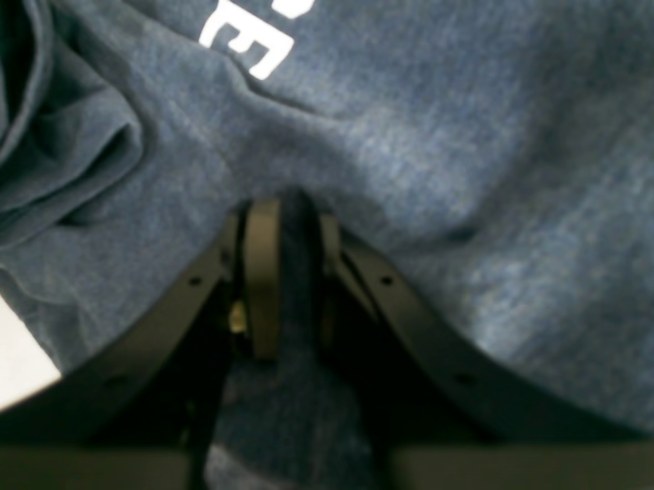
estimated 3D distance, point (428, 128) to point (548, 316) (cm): 5.6
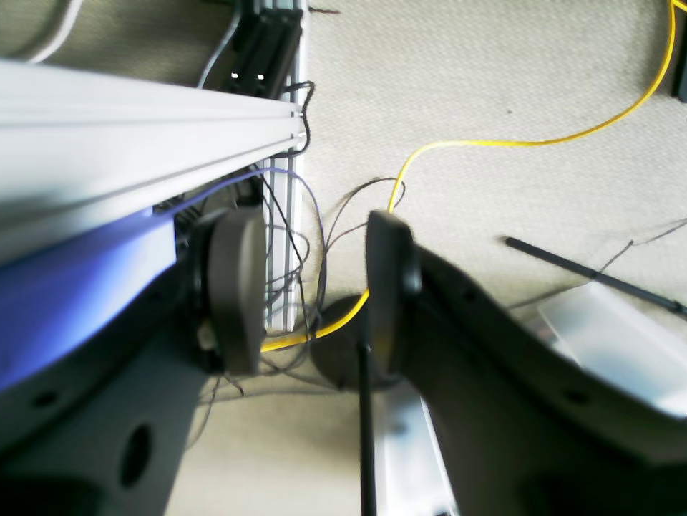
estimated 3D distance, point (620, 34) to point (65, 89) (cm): 75.8
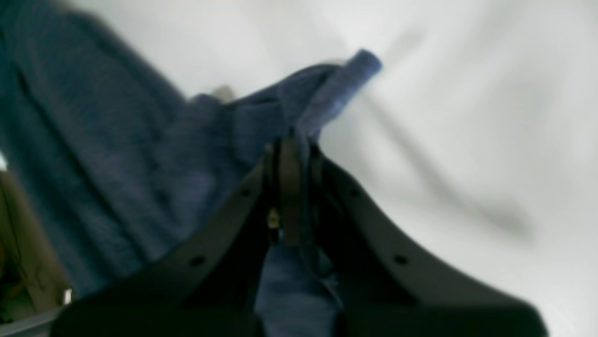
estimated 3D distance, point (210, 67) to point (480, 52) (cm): 13.1
